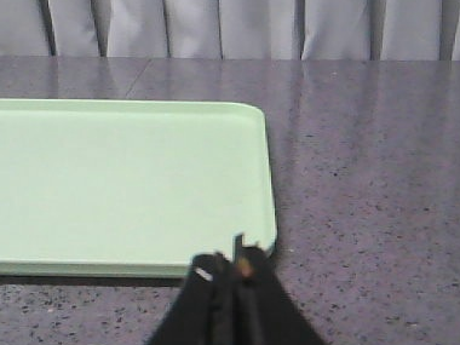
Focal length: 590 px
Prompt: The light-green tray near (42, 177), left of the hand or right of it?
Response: Left

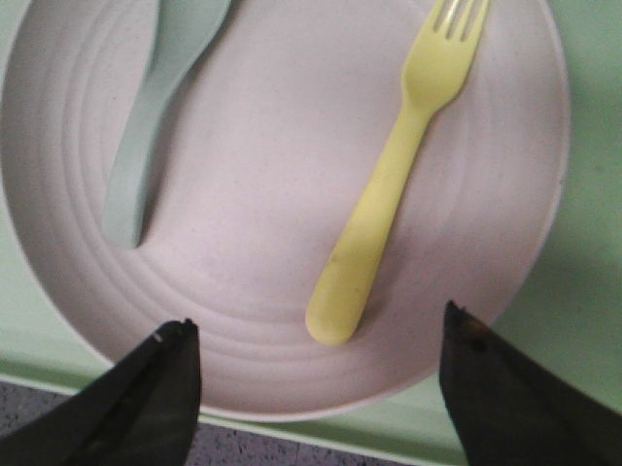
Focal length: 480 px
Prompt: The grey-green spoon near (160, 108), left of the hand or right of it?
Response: Left

